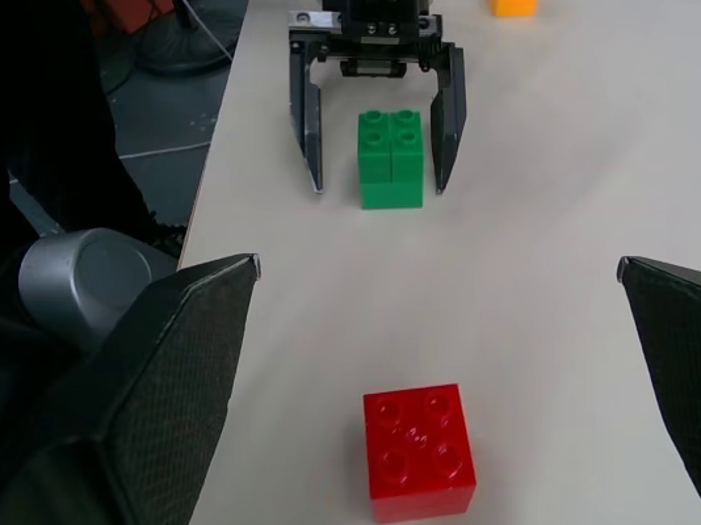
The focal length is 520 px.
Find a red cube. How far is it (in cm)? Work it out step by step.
Position in the image: (418, 452)
Endpoints: (366, 460), (470, 447)
Size in the image = √((470 − 366)² + (460 − 447)²) = 105 px
True size ≈ 3.0 cm
Depth = focal length × true size / size in the image = 520 × 3.0 / 105 = 14.9 cm
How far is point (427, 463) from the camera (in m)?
0.146
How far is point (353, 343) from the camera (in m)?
0.210
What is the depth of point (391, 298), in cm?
22.5
